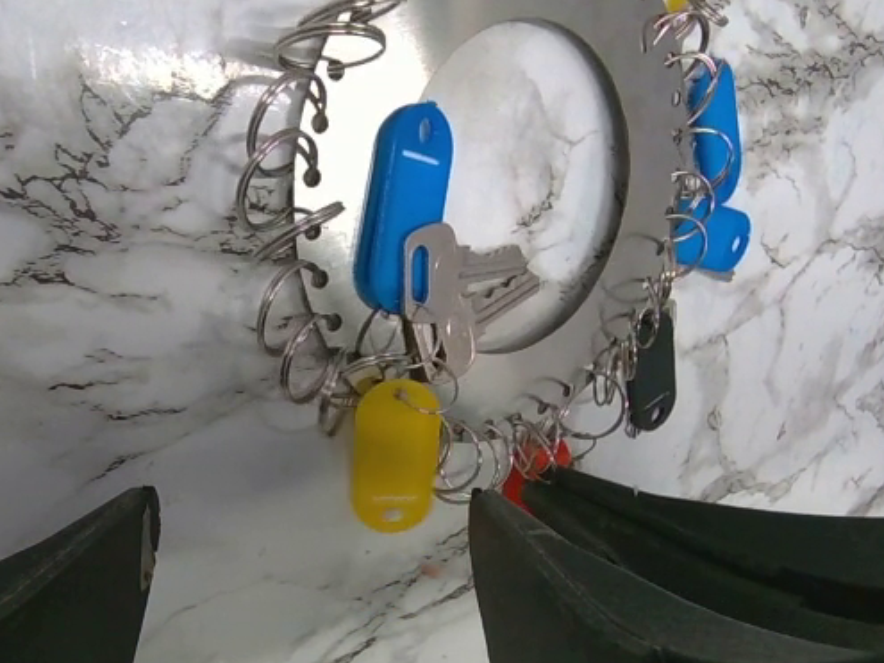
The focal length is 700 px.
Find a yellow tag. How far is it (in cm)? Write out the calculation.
Pixel: (397, 438)
Opposite edges: (391, 532), (400, 380)
Span in the image = √((400 − 391)² + (532 − 380)²) = 152 px
Physical span ≈ 4.1 cm
Depth = focal length × physical span / span in the image = 700 × 4.1 / 152 = 18.9 cm
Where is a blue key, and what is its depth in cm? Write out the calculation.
Pixel: (413, 156)
Opposite edges: (384, 310), (424, 102)
Span in the image = √((424 − 384)² + (310 − 102)²) = 212 px
Physical span ≈ 4.9 cm
Depth = focal length × physical span / span in the image = 700 × 4.9 / 212 = 16.2 cm
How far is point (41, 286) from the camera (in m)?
0.13
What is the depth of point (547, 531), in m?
0.12
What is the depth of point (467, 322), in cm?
18.9
